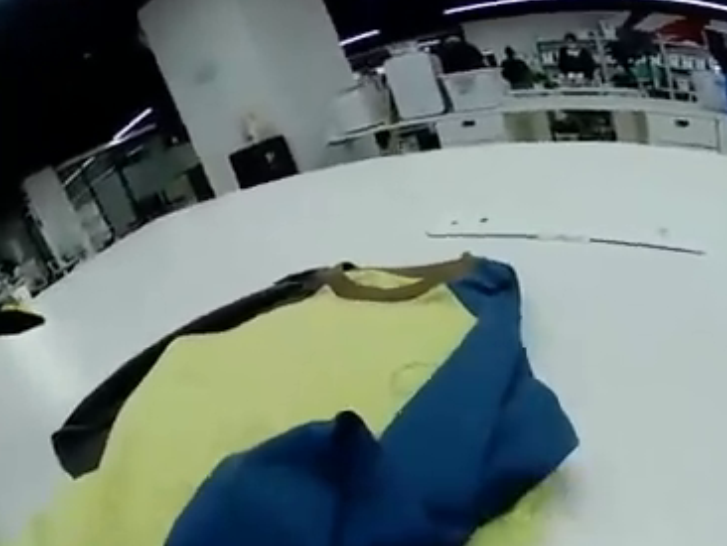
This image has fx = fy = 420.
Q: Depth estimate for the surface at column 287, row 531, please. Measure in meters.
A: 0.126 m
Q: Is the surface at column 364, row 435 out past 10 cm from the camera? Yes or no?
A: yes
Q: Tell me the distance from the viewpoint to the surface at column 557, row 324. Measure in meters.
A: 0.254 m
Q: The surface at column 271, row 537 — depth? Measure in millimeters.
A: 125 mm
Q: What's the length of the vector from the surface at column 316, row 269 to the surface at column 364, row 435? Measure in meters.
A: 0.276 m
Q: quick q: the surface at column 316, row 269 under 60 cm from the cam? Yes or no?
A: yes
